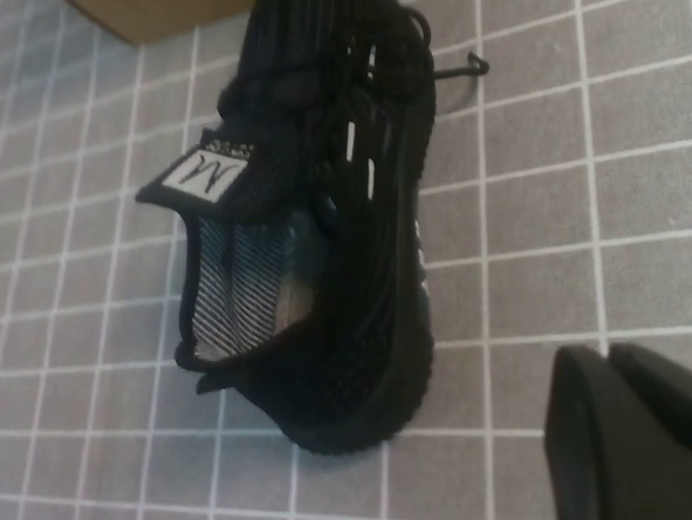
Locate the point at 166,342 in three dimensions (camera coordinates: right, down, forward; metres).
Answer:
(-0.103, 0.048, 0.404)

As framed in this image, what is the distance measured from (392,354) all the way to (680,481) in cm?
22.9

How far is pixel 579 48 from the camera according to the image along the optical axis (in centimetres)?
33.2

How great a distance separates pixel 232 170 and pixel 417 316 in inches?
4.00

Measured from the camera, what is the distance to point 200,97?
1.480 ft

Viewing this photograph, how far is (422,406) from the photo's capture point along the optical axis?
1.043ft

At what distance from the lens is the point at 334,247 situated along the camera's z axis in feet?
0.96

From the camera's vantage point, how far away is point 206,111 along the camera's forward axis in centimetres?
44.5

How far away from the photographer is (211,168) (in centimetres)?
29.6

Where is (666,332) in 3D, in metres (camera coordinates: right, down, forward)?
(0.124, 0.028, 0.279)

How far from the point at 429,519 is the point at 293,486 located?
0.07 metres

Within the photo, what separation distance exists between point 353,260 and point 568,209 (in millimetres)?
99

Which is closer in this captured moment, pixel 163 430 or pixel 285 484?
pixel 285 484

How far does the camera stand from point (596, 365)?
10.2cm

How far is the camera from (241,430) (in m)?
0.36

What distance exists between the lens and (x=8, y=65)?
0.58 meters

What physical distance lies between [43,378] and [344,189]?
266 mm

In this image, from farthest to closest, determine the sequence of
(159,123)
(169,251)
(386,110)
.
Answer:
(159,123), (169,251), (386,110)

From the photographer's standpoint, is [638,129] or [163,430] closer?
[638,129]

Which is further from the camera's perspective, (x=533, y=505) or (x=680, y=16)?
(x=680, y=16)

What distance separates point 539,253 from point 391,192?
0.07m

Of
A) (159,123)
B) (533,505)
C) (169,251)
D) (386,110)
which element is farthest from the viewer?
(159,123)

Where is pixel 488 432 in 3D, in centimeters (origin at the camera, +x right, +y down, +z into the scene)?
(6.0, 7.3, 30.1)
